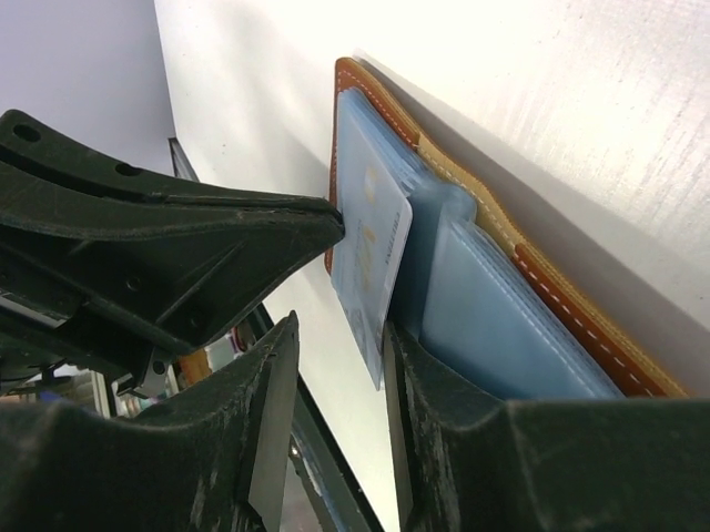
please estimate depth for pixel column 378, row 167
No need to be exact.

That's 0.12 m.

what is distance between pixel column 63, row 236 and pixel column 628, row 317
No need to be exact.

Best guess: 0.17 m.

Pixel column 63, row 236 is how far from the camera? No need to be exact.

Roughly 0.15 m.

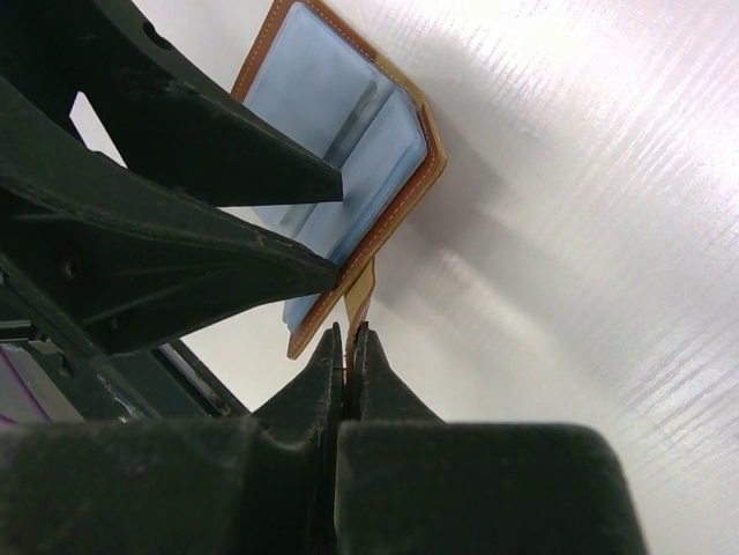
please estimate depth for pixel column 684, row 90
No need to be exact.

That's 0.15 m.

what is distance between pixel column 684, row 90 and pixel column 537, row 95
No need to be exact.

Best guess: 0.05 m.

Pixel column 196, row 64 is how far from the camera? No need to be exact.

Roughly 0.25 m.

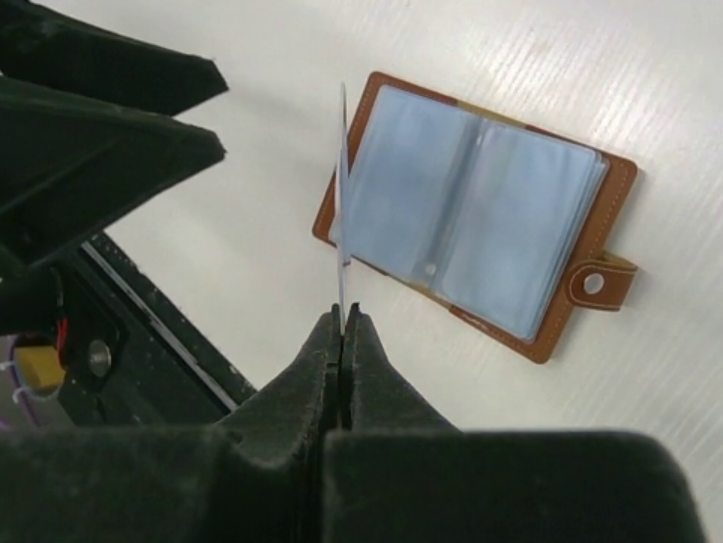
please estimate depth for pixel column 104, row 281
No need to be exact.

That's 0.49 m.

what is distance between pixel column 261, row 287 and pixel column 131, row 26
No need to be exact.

Best guess: 0.25 m.

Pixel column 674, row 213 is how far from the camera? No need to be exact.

Roughly 0.26 m.

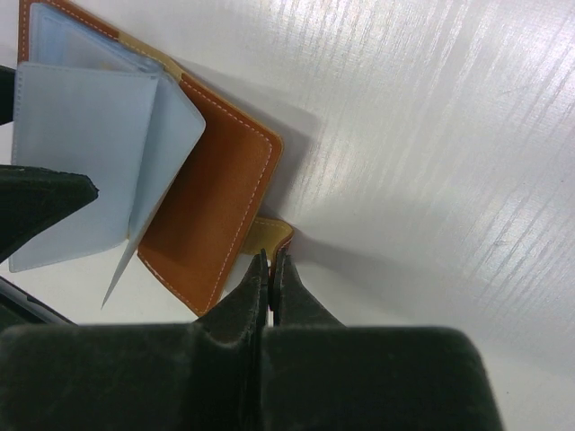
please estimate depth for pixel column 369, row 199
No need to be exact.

That's 0.14 m.

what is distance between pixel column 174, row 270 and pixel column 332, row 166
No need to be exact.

Best guess: 0.10 m.

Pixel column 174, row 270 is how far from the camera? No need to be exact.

Roughly 0.18 m.

